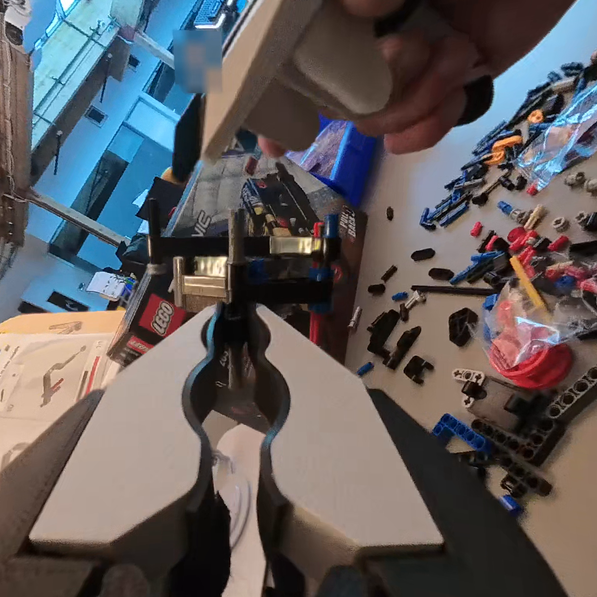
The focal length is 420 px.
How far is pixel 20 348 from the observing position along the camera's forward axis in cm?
42.8

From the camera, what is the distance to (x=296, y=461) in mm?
75

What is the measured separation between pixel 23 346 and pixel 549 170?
0.500 m

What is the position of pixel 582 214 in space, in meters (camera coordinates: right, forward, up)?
(0.154, 0.269, 0.043)

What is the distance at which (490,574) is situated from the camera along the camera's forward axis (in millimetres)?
60

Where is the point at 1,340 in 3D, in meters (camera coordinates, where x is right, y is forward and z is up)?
(-0.352, 0.445, -0.049)

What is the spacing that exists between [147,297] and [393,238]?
0.813ft

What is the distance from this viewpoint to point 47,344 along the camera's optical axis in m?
0.420

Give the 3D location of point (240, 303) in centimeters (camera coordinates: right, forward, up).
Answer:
(-2.1, 14.0, -0.3)

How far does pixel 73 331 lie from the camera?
44.6 cm

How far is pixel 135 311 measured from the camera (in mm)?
297

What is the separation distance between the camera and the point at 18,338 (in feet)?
1.464

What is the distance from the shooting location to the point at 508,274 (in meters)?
0.294

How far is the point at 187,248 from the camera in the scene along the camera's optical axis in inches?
6.62
